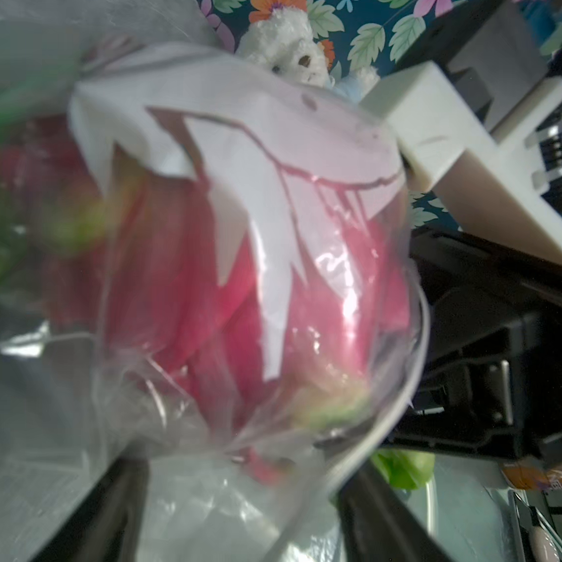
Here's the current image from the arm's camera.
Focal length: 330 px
- Estimate how much forward motion is left before the fingertips draw level with the white teddy bear at (277, 43).
- 41.5 cm
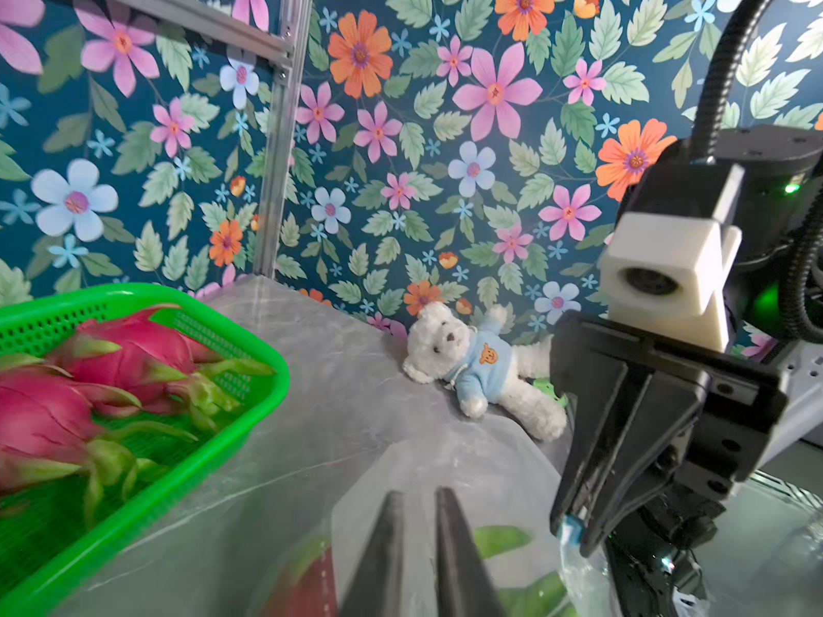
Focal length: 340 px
- Estimate how much forward motion is left before the fingertips draw level with the green basket at (21, 560).
- 9.8 cm
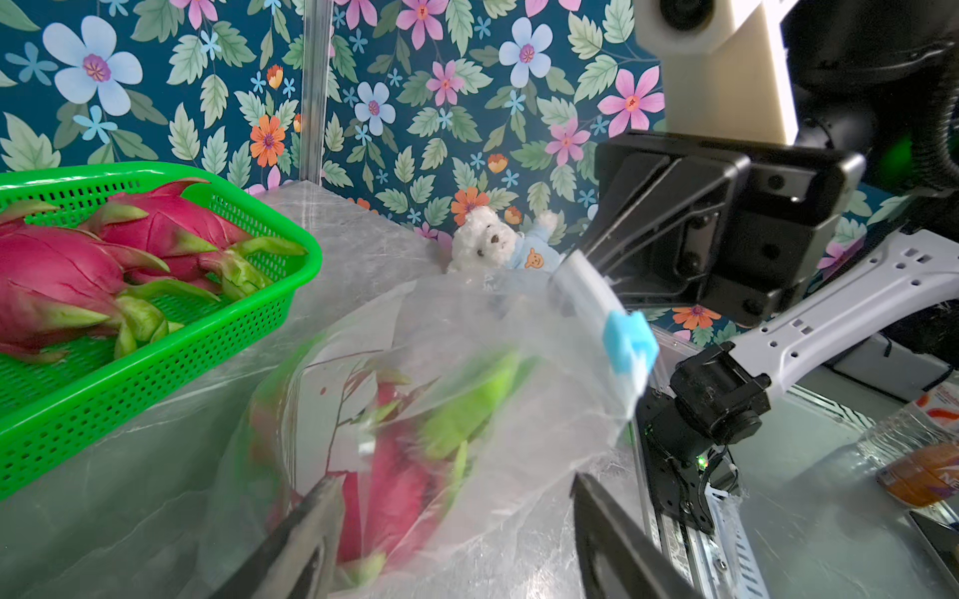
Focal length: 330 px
- Estimate how much forward motion is left before the fingertips draw level with the green basket at (81, 383).
- 10.5 cm
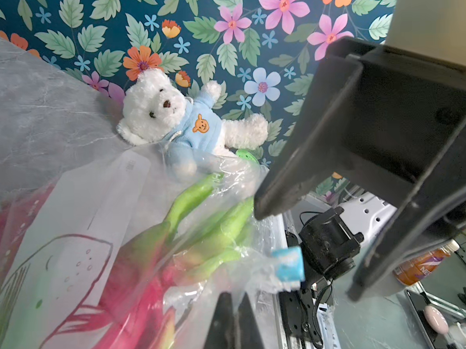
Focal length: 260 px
- Estimate how much forward motion is left before the fingertips draw level with the white teddy bear at (160, 114).
- 39.9 cm
